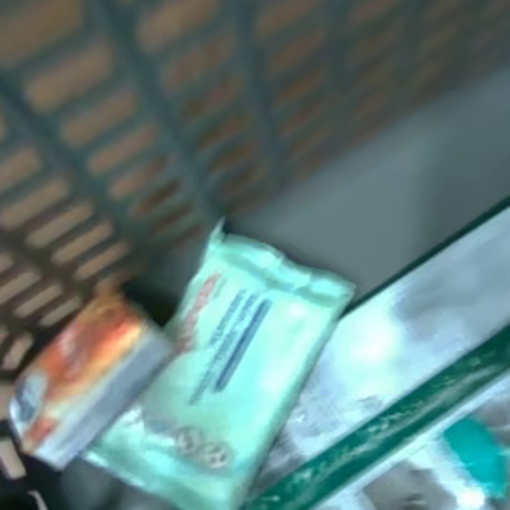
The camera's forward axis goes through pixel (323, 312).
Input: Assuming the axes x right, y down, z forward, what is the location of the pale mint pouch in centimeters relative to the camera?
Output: (-6.5, 6.0, 29.0)
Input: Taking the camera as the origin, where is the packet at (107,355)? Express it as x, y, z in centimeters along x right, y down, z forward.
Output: (-9.5, 1.9, 26.8)
